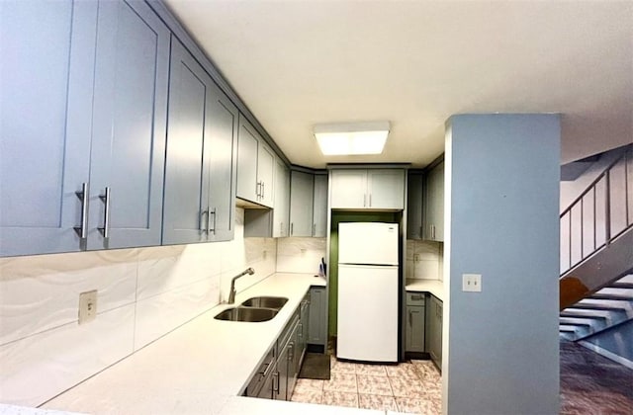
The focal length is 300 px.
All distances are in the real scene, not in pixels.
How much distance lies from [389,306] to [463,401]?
140cm

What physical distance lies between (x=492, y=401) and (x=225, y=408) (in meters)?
1.88

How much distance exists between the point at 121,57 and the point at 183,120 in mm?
391

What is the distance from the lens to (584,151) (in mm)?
2902

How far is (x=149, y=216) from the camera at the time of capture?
3.58 feet

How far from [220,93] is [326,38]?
2.29 ft

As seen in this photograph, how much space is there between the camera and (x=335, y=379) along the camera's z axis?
118 inches

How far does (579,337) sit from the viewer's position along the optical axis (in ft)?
14.9

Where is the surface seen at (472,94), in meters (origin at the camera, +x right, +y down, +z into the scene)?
(0.94, -0.68, 1.81)

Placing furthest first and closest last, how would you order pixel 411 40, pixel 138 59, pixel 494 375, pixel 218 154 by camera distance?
pixel 494 375 > pixel 218 154 > pixel 411 40 > pixel 138 59

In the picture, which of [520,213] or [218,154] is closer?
[218,154]

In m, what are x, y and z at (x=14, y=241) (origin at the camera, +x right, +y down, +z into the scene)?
(-0.62, 0.07, 0.62)

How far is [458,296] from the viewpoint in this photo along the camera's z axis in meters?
2.06

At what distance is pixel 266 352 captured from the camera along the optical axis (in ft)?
5.07

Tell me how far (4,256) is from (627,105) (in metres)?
2.97

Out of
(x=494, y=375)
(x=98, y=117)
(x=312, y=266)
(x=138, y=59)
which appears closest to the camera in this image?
(x=98, y=117)

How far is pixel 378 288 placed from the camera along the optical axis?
11.2 ft

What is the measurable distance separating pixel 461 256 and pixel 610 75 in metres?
1.26

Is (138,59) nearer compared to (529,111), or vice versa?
(138,59)

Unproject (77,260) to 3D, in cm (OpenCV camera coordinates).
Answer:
(-90, 20, 112)

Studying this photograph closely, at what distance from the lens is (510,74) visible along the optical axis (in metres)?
1.58

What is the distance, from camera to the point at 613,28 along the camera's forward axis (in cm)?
121

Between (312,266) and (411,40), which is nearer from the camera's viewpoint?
(411,40)
